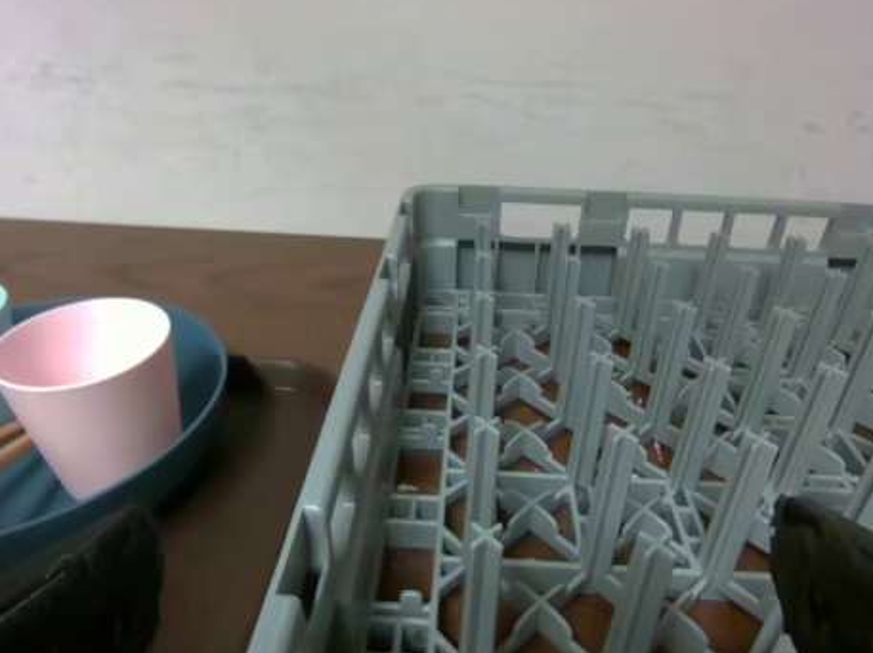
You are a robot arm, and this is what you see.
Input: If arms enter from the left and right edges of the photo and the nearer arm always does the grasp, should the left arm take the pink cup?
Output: yes
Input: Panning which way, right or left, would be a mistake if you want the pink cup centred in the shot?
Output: right
